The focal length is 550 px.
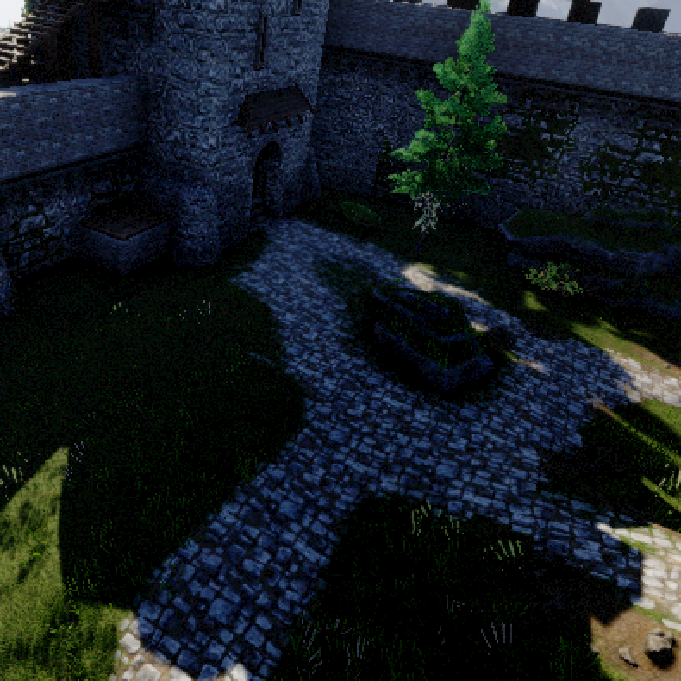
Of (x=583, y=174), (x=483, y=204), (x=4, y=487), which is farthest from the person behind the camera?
(x=483, y=204)

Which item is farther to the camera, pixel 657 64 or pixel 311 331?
pixel 657 64

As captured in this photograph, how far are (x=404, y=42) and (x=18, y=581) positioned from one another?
29190 millimetres

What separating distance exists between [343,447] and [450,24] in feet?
76.6

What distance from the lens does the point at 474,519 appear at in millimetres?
12853

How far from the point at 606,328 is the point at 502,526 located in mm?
13751

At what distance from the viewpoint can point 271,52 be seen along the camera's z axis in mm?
22261

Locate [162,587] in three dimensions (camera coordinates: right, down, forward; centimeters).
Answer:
(-346, 470, 1068)

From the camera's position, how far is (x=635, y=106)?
88.2ft

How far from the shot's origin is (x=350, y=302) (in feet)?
71.6

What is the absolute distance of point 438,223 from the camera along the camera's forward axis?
31.0m

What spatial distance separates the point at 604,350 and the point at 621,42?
1456 cm

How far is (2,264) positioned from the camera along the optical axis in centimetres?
1665

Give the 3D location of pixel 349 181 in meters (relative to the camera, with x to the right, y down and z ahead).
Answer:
(0.42, -9.97, 34.12)

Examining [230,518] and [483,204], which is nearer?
[230,518]

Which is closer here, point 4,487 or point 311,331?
point 4,487

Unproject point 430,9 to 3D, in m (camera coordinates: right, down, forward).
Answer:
(4.49, -16.91, 27.62)

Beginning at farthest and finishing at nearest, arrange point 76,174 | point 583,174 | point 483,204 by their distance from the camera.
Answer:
1. point 483,204
2. point 583,174
3. point 76,174

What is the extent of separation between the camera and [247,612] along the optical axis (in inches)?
427

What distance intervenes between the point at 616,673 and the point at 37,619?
9804 millimetres

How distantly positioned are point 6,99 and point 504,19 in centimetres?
2305

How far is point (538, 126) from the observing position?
2900 centimetres

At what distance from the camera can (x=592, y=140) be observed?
28499 mm
